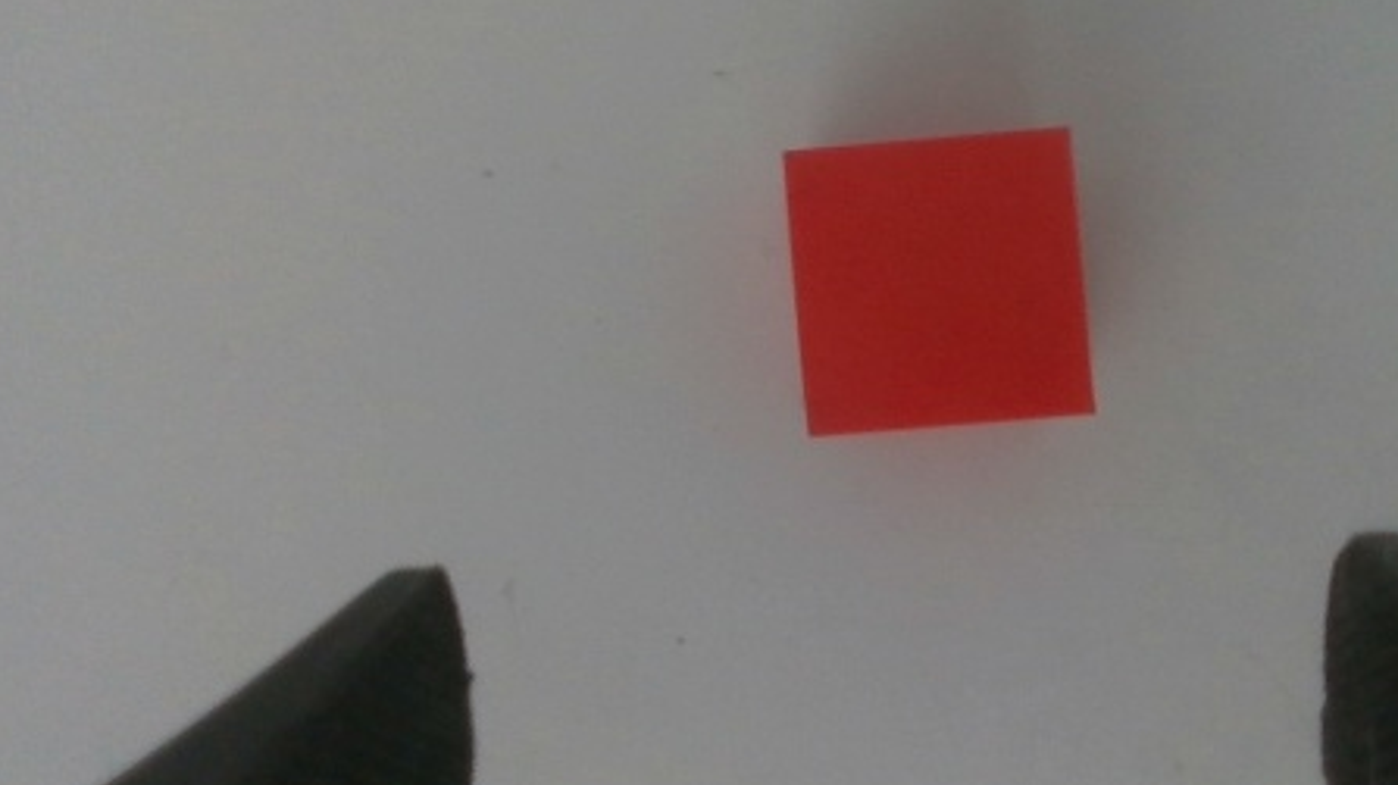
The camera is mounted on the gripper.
Input: What's the depth to the red cube located at x=936, y=279?
Output: The depth is 9.4 in.
Input: will need to grip the red cube located at x=936, y=279, how wide is it
Output: I'd put it at 1.9 in.
